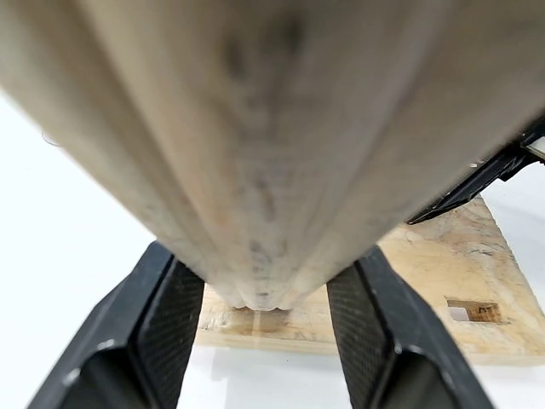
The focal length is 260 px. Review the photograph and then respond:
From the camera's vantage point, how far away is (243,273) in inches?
2.65

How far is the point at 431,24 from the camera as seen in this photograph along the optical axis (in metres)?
0.025

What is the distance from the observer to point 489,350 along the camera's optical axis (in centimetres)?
12.8

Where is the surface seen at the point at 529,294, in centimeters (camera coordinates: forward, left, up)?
(14.7, -14.7, -4.4)

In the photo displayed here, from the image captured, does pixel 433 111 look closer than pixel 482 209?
Yes

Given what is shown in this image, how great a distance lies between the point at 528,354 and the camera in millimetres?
128

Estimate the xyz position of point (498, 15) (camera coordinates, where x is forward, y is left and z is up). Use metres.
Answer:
(0.025, -0.022, 0.020)

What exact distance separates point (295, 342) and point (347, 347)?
4.8cm

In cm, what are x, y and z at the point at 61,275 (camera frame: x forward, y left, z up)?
(15.7, 12.8, -3.5)

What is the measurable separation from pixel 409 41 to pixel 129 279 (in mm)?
68

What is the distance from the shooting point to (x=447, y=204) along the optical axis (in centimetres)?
17.6

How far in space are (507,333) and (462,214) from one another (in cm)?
8.3

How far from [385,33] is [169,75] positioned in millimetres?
23

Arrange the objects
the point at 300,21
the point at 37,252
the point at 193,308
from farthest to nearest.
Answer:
1. the point at 37,252
2. the point at 193,308
3. the point at 300,21

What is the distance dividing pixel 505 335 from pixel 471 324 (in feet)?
0.056

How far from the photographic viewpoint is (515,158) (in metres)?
0.165

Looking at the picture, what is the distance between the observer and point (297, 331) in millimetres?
113

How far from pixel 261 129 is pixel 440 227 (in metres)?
0.186

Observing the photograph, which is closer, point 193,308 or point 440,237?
point 193,308

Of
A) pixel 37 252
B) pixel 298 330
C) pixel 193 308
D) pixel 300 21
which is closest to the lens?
pixel 300 21

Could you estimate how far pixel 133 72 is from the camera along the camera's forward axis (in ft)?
0.095

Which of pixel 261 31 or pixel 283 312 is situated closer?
pixel 261 31

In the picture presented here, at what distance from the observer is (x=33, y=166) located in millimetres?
196
